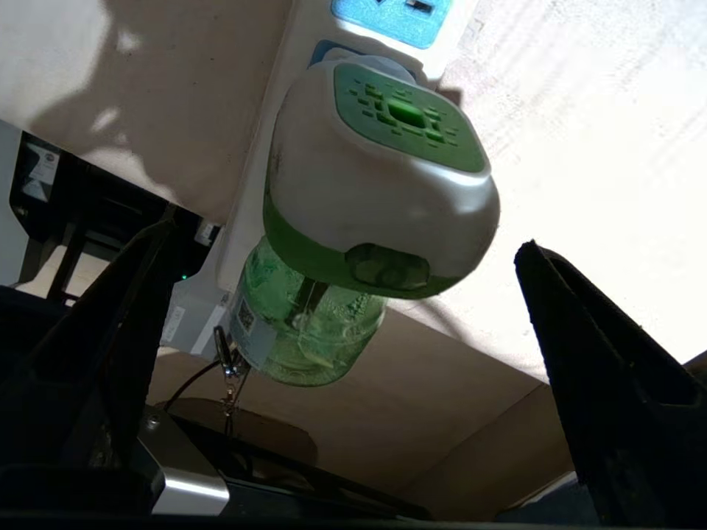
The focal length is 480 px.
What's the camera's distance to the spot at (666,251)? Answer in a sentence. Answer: Seen from the camera, the spot at (666,251) lies at a depth of 25.4 cm.
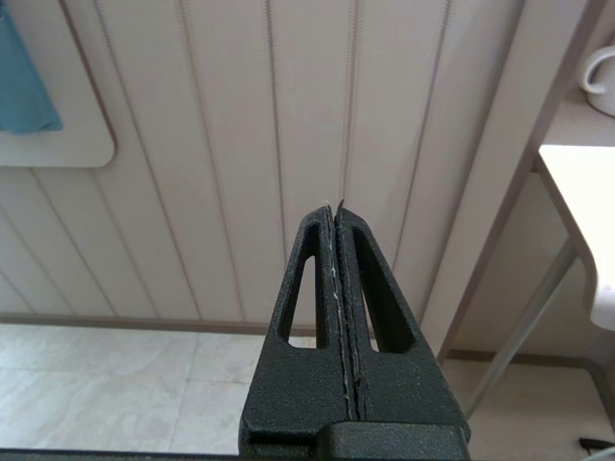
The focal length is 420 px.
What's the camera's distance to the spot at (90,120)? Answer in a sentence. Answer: Seen from the camera, the spot at (90,120) lies at a depth of 65.4 cm.
